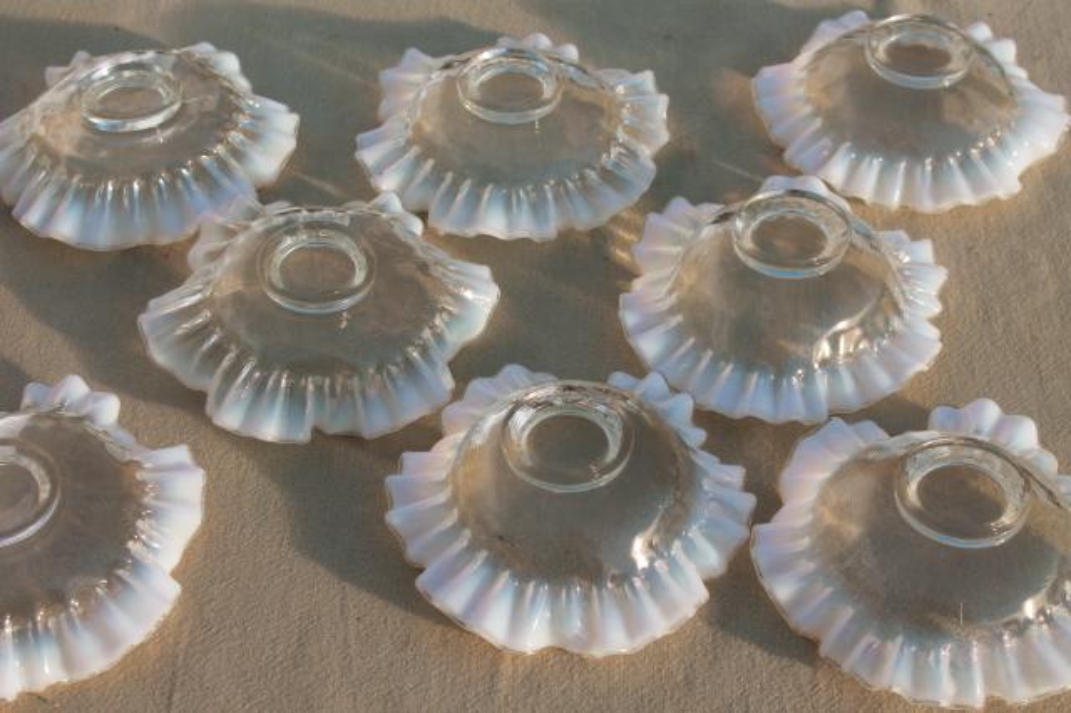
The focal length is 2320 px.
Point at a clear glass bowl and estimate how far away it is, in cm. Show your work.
Pixel: (568, 512)
Edges: (387, 512), (748, 516)
Size in pixels = √((748 - 387)² + (516 - 512)²) = 361 px
Actual size ≈ 15.0 cm
Depth = focal length · actual size / size in pixels = 2320 · 15.0 / 361 = 96.4 cm
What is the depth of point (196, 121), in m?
1.124
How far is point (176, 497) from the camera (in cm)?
97.7
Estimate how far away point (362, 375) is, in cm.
102.5
